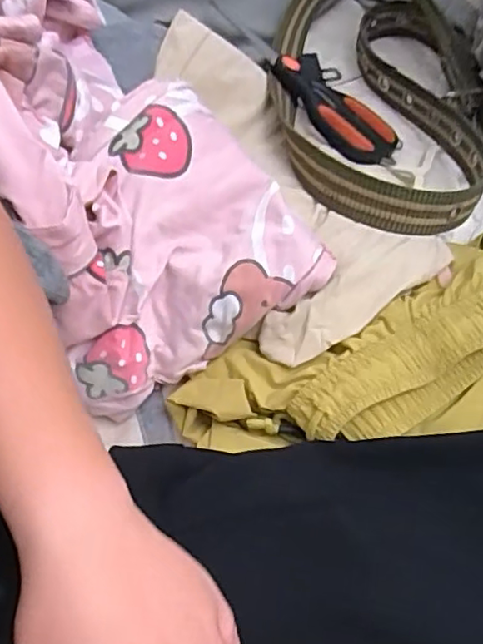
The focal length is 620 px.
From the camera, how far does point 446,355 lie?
1.399 feet

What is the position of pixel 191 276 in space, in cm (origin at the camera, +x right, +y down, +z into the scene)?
(-3.4, -2.6, 46.0)

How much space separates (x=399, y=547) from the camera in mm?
336

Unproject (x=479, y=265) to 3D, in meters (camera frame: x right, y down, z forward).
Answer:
(0.176, -0.037, 0.467)

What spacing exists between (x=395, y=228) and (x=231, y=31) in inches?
11.46

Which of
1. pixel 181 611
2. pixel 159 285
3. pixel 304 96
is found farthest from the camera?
pixel 304 96

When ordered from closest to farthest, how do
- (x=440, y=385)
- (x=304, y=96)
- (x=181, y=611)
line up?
(x=181, y=611)
(x=440, y=385)
(x=304, y=96)

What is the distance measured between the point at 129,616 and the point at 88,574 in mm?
24

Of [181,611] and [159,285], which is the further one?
[159,285]

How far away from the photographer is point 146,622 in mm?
235

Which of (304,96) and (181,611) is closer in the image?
(181,611)

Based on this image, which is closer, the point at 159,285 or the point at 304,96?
the point at 159,285

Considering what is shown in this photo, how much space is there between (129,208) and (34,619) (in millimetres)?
302

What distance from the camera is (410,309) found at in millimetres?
455

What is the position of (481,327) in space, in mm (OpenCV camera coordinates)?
(166, 7, 427)

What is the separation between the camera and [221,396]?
1.459 feet

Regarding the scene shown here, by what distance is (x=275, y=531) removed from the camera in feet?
1.081

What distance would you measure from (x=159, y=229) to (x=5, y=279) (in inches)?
6.73

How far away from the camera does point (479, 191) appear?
502 mm

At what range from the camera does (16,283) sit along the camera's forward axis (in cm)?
30.8

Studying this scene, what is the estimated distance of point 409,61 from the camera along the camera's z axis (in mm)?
690

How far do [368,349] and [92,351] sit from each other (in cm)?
20.1

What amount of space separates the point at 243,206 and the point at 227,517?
0.230m
